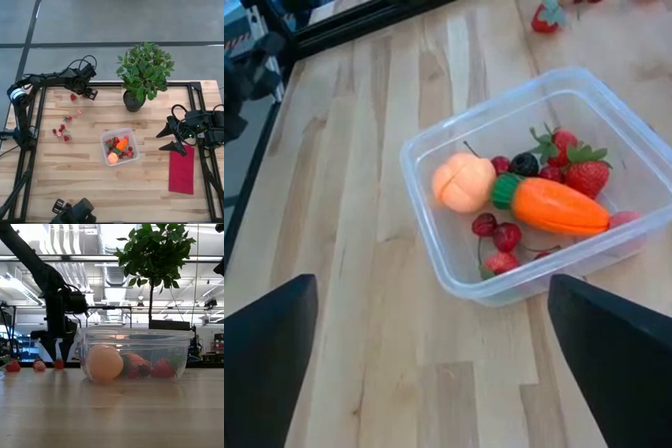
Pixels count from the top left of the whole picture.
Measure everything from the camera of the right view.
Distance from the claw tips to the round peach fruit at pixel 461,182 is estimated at 23.6 centimetres.
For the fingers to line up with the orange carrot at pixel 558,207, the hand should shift 10.0 centimetres to the right.
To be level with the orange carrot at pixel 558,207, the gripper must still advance 18.8 centimetres.
